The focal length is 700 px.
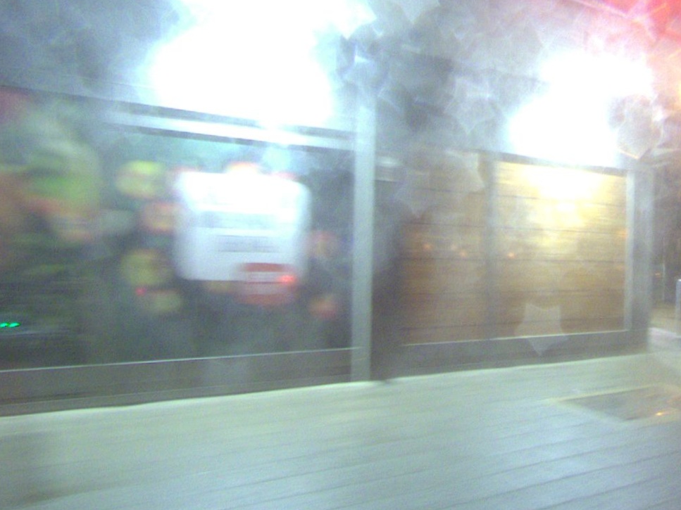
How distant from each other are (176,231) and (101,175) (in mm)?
739

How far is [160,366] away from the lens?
20.8 feet

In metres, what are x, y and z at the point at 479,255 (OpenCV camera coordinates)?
(1.61, 0.00, 7.91)

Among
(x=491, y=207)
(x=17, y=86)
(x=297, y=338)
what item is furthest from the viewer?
(x=491, y=207)

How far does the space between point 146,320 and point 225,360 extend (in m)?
0.77

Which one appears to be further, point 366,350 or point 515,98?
point 515,98

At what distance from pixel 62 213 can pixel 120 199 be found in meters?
0.46

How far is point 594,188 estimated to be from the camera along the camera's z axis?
8731 mm

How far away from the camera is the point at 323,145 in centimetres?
704

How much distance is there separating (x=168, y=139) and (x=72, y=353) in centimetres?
187

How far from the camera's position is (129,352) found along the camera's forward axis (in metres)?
6.30

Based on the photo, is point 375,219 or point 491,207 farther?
point 491,207

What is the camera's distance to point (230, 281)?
21.7ft

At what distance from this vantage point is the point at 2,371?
587 centimetres

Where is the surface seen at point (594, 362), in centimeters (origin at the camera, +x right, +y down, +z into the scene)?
(316, 130, 834)

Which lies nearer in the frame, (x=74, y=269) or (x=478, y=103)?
(x=74, y=269)

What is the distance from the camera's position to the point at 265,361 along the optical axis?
22.1ft

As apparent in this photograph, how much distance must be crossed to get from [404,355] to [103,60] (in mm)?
3845

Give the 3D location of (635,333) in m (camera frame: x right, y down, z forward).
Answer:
(4.01, 1.03, 9.04)

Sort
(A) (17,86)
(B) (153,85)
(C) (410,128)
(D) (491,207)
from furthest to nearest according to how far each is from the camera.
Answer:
(D) (491,207) > (C) (410,128) > (B) (153,85) > (A) (17,86)

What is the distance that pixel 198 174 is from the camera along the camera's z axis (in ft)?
21.5

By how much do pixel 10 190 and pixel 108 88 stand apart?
3.55 ft

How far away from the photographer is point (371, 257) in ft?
23.5
